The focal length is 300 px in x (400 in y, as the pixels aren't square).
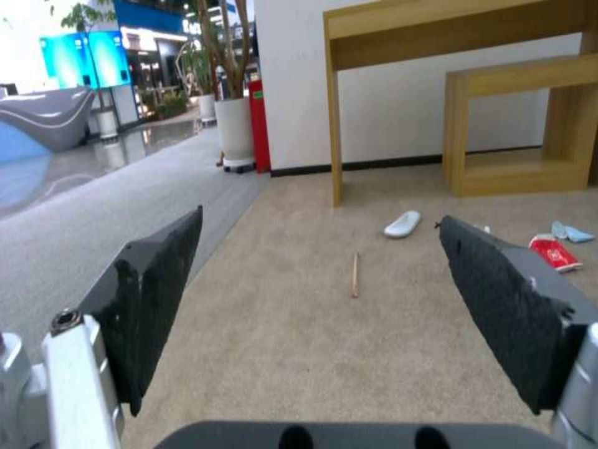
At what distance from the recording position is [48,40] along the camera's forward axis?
5563 mm

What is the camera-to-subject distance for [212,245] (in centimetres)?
153.0

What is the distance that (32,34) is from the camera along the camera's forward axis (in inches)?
212.47

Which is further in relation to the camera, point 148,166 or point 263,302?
point 148,166

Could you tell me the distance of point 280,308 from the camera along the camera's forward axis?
1047 mm

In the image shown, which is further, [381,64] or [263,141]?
[263,141]

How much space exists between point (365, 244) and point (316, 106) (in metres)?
1.130

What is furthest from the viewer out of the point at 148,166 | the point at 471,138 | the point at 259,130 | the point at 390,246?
the point at 148,166

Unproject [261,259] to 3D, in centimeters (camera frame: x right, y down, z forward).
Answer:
(-16.2, 10.8, 135.0)

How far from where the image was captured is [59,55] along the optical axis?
5.676 m

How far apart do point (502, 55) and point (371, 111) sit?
823 millimetres

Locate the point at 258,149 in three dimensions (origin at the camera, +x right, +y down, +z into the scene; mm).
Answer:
(-324, -463, 2480)

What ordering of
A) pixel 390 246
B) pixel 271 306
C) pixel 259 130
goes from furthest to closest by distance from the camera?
pixel 259 130 → pixel 390 246 → pixel 271 306

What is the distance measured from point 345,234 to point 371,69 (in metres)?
1.082

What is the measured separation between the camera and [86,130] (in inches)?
238.65

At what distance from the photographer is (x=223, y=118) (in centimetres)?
251.6

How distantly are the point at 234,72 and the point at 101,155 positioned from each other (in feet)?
10.787

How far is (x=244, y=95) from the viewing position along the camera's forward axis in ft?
8.213

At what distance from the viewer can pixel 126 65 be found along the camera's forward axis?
6303 millimetres

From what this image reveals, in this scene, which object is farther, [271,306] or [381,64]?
[381,64]

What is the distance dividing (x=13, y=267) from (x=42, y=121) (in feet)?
16.253

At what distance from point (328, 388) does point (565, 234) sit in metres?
1.038

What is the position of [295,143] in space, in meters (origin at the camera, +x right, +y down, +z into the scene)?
(-0.024, -0.463, 2.292)
